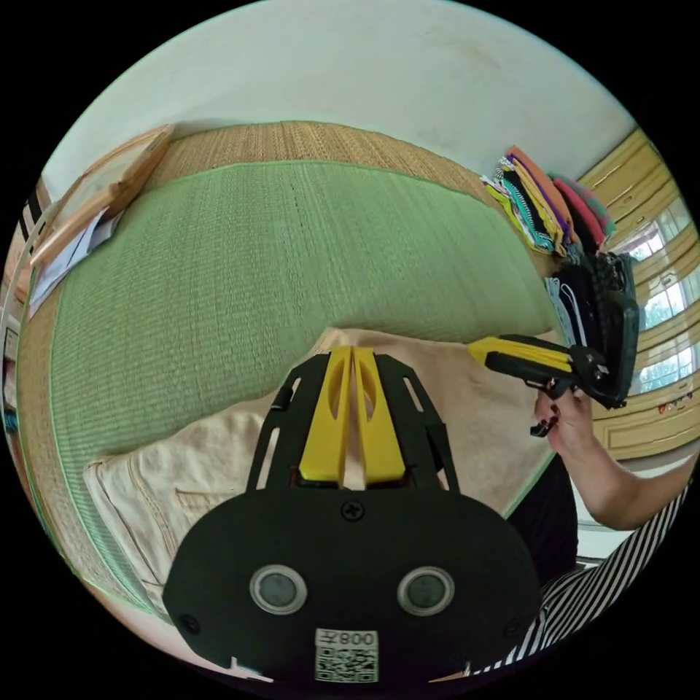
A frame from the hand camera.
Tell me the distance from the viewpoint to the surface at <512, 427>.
Approximately 23.2 cm.

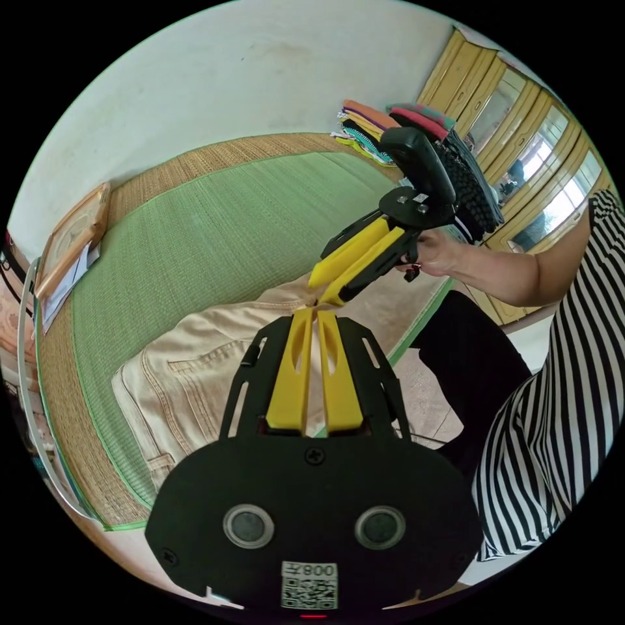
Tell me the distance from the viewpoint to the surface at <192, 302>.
Approximately 24.8 cm.

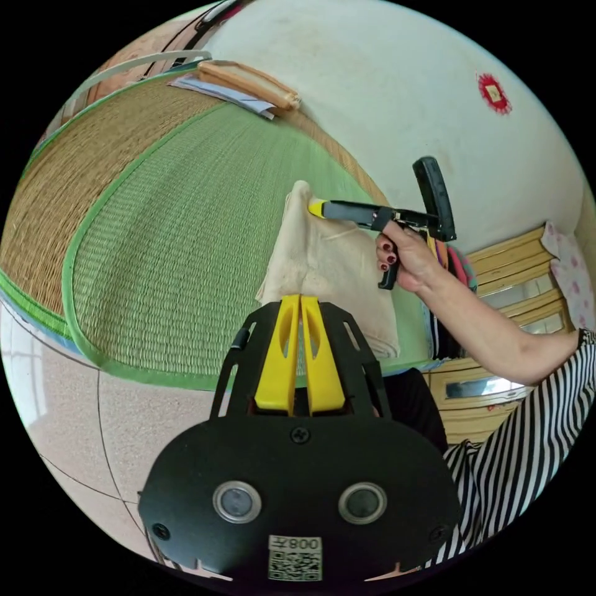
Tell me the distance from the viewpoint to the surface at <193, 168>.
Approximately 14.9 cm.

